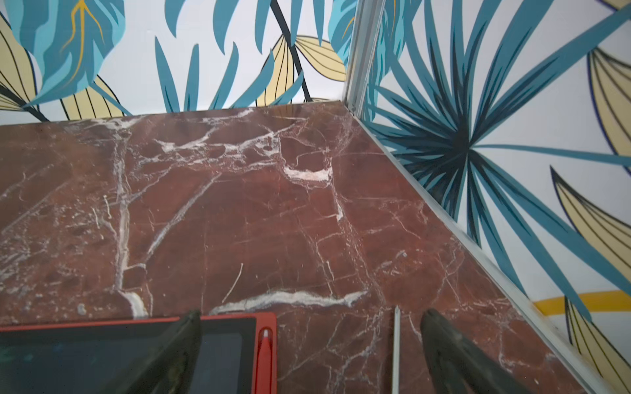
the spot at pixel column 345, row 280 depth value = 201 millimetres
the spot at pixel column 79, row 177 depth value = 259 millimetres
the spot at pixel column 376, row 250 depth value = 224 millimetres
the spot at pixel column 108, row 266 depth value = 192 millimetres
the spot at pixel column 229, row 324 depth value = 167 millimetres
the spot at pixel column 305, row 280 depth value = 197 millimetres
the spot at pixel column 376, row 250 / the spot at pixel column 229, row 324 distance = 144 millimetres
